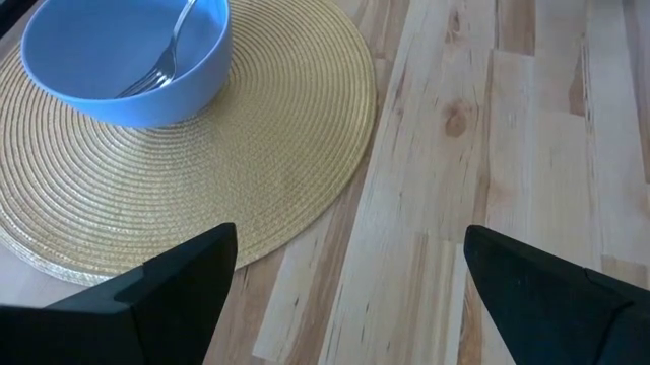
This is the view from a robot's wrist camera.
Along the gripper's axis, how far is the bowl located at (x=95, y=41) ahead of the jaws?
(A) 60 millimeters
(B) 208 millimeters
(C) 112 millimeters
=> (B)
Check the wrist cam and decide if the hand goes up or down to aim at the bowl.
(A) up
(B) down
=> (A)
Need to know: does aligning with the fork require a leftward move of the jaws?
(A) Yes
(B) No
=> (A)
